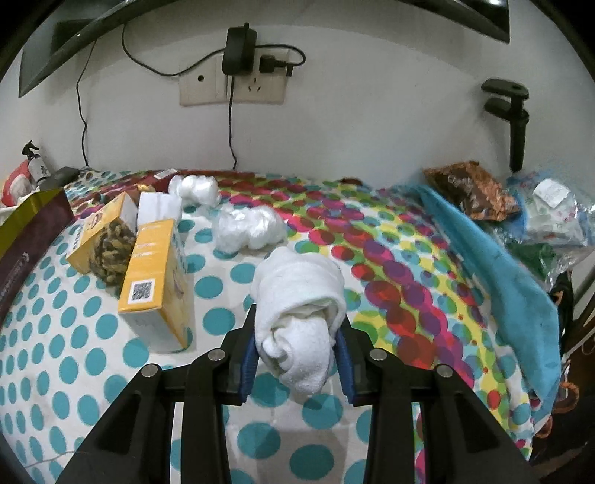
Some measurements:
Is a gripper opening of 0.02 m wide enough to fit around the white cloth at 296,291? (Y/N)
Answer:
N
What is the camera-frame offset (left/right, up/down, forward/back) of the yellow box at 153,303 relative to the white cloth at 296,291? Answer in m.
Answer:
Left: 0.077 m; down: 0.011 m; forward: 0.011 m
